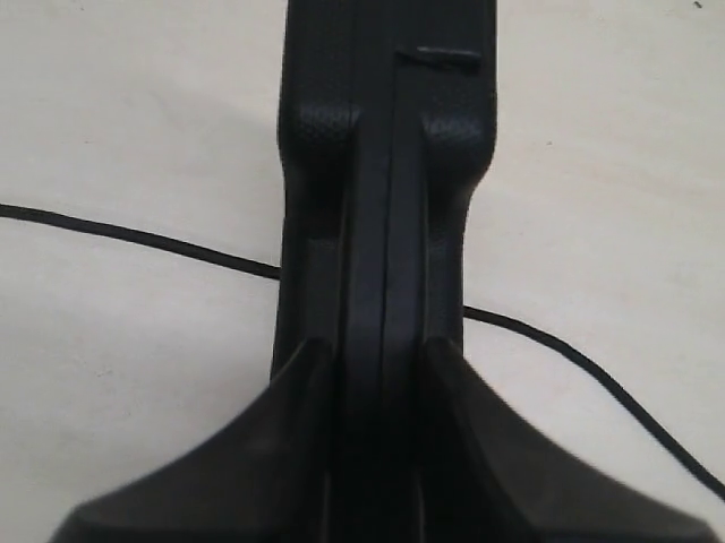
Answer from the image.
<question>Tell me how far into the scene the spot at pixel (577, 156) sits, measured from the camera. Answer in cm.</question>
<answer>39.1 cm</answer>
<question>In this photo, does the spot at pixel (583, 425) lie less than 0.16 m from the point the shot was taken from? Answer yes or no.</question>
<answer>no</answer>
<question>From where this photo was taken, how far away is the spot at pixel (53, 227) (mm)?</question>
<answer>332 mm</answer>
